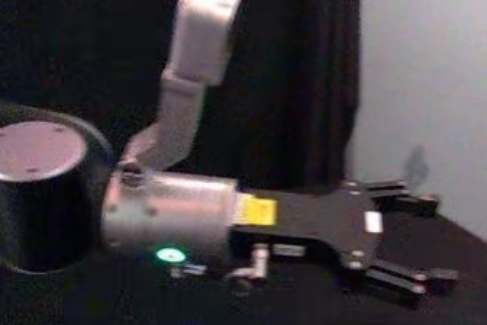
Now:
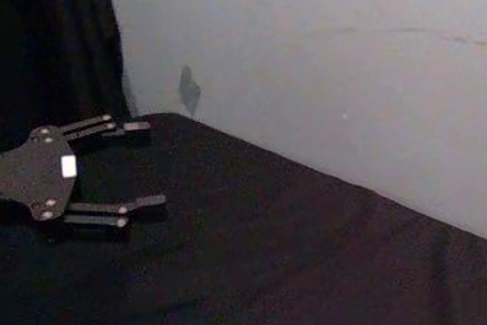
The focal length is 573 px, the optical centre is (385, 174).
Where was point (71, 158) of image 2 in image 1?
[375, 215]
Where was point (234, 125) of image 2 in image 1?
[456, 211]
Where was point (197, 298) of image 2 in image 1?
out of view
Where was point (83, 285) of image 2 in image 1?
out of view
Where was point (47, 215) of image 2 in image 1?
[355, 265]
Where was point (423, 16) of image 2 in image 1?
out of view
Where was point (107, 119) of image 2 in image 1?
[401, 185]
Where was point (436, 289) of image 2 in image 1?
out of view
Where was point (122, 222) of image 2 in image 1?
[420, 289]
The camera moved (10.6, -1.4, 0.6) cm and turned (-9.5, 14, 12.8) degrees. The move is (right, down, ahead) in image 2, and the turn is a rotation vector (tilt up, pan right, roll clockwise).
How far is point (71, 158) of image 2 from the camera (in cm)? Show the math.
Match in image 1: (375, 215)
Lens distortion: small
With the camera's turn undone = (375, 215) rotated by (9.5, -14, -12.8) degrees = (231, 137)
Disparity in x = 231 − 71 = 160 px
Pixels from centre = 231 − 385 = -154 px
Depth = (focal length × move right − pixels from centre × move ahead) / disparity = (573 × 10.6 − (-154) × 0.6) / 160 = (6073.8 − (-92.4)) / 160 = 6166.2 / 160 = 38.5 cm
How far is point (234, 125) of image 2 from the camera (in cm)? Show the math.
Match in image 1: (456, 211)
Lens distortion: small
With the camera's turn undone = (456, 211) rotated by (9.5, -14, -12.8) degrees = (312, 115)
Disparity in x = 312 − 234 = 78 px
Pixels from centre = 312 − 385 = -73 px
Depth = (focal length × move right − pixels from centre × move ahead) / disparity = (573 × 10.6 − (-73) × 0.6) / 78 = (6073.8 − (-43.8)) / 78 = 6117.6 / 78 = 78.4 cm
